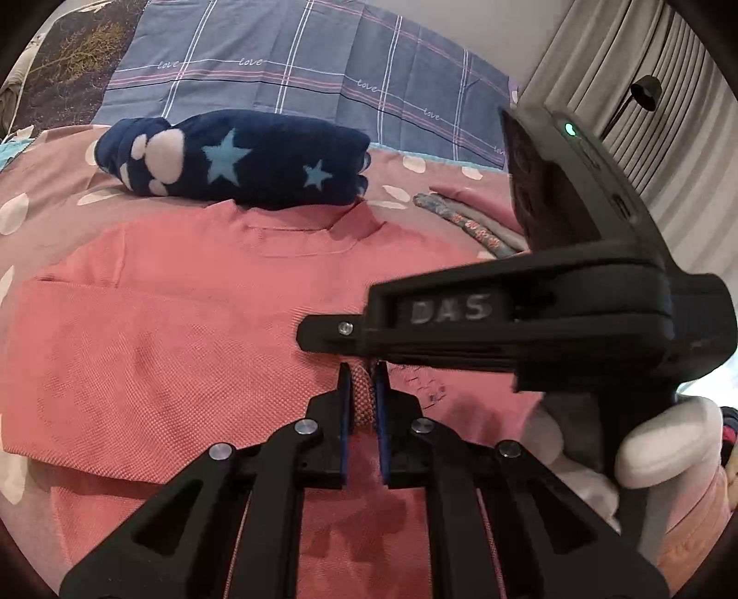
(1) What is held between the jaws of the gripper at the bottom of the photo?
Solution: Part of a pink garment
(2) Out of the folded navy star-print garment seen at (240, 161) and pixel (310, 356), which one is the farther away?
Solution: The folded navy star-print garment seen at (240, 161).
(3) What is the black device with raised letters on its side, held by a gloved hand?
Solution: A hand-held gripper
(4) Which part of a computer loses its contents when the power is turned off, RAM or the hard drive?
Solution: RAM
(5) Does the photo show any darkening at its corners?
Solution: Yes, the corners are black, as if seen through a round wide-angle lens.
